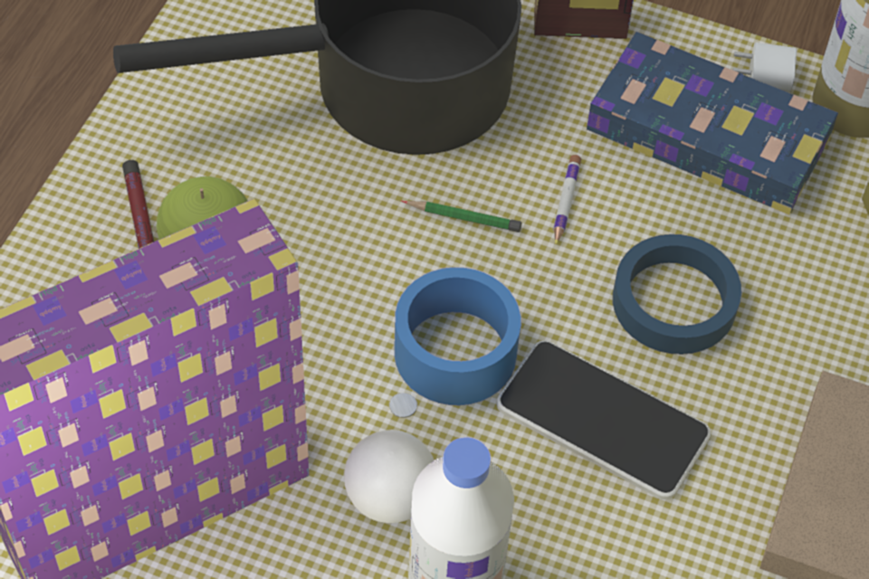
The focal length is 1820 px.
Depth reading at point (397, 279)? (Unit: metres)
Approx. 1.45m

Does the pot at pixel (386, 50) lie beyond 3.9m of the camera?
No

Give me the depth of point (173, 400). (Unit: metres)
Approx. 1.16m

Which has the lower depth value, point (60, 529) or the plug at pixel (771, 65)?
Point (60, 529)

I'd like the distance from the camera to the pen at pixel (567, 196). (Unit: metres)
Approx. 1.49m

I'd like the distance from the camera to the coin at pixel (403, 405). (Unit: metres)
Approx. 1.38m

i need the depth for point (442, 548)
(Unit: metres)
Approx. 1.19m

